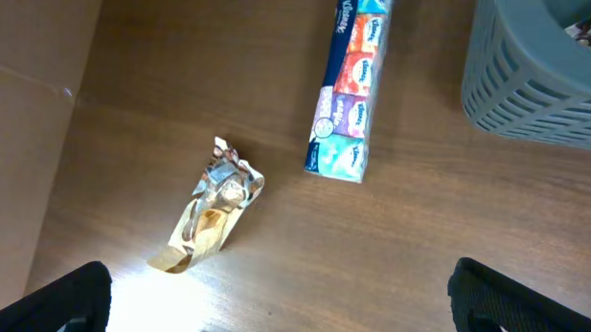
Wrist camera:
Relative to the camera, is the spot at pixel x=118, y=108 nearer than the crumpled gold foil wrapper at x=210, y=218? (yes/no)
no
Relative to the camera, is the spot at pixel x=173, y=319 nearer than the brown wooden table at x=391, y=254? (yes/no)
no
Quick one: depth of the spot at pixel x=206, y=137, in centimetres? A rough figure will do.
Estimated at 50 cm.
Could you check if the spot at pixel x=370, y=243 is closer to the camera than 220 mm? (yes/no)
no
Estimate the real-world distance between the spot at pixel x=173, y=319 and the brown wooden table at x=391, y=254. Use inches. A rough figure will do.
About 14 in.
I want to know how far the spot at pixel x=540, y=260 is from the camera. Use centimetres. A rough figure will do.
37 cm, roughly.
